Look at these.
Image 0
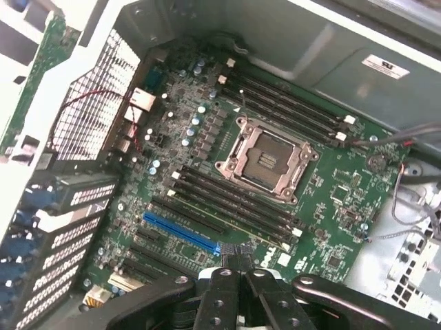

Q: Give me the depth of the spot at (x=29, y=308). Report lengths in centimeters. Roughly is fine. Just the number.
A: 23
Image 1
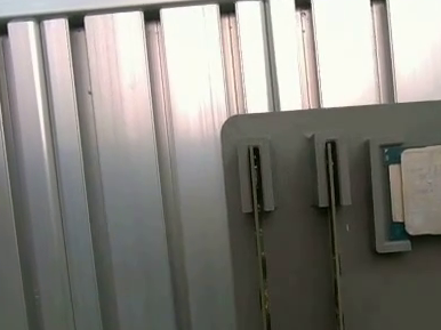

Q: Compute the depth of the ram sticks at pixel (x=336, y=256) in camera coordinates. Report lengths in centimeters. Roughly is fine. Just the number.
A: 21
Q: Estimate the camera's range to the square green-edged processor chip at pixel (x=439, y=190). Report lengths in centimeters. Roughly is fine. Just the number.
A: 21
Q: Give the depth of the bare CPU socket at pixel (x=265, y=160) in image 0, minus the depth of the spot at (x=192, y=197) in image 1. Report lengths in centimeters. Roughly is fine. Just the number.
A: 7
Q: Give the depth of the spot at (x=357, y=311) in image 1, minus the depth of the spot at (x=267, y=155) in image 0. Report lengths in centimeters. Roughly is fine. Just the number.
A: -9
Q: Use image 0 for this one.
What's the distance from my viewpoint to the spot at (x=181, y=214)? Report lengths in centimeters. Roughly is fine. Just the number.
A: 31
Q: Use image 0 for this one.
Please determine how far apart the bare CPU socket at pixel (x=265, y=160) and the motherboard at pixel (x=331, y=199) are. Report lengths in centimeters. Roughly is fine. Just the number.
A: 9
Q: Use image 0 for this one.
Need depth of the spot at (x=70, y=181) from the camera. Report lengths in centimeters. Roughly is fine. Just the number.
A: 21
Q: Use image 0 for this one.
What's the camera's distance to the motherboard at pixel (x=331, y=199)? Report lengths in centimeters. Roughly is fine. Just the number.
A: 31
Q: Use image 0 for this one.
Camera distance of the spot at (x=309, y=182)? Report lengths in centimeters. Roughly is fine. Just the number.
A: 31
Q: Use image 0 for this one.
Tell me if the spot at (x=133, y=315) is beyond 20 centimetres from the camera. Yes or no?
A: No
